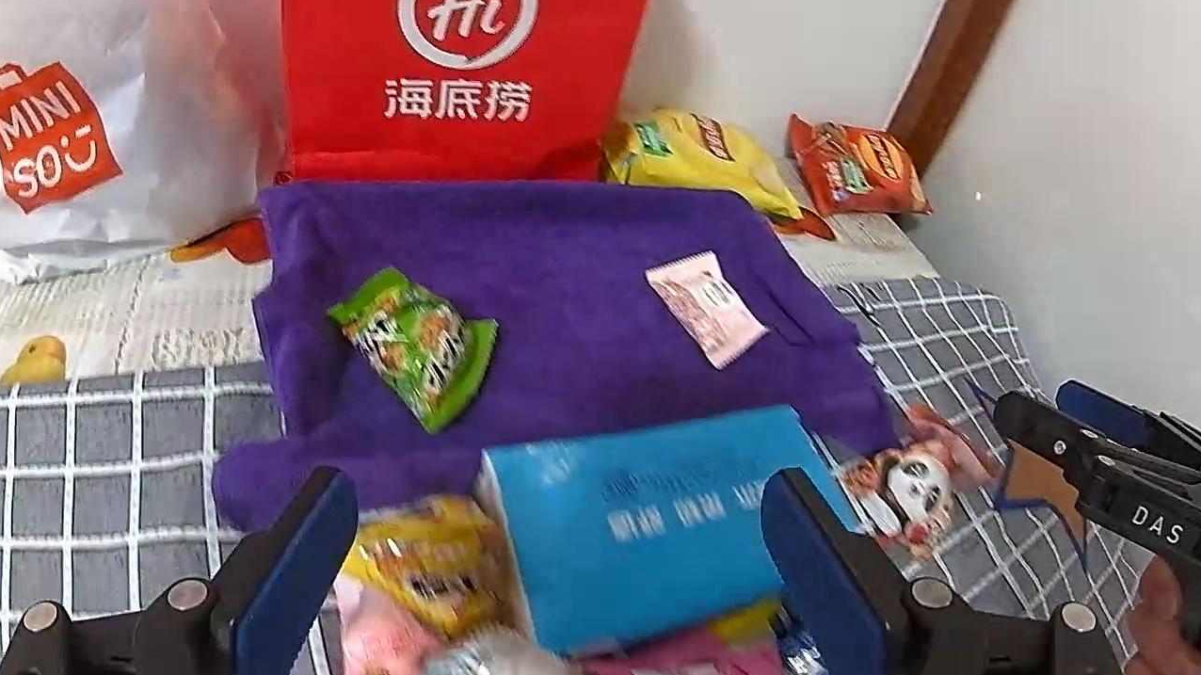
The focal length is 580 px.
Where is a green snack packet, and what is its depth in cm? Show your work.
Position in the image: (431, 355)
Opposite edges: (374, 275), (476, 394)
Span in the image = √((476 − 374)² + (394 − 275)²) = 157 px
Actual span ≈ 7.7 cm
Depth = focal length × actual span ÷ span in the image = 580 × 7.7 ÷ 157 = 28.4 cm
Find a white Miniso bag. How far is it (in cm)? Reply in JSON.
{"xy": [138, 138], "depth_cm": 25.3}
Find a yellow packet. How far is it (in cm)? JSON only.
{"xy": [437, 554], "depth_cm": 17.7}
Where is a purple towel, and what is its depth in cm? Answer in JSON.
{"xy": [552, 262], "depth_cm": 38.6}
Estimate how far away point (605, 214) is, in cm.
41.2
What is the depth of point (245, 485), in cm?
20.7
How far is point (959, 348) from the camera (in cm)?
42.7
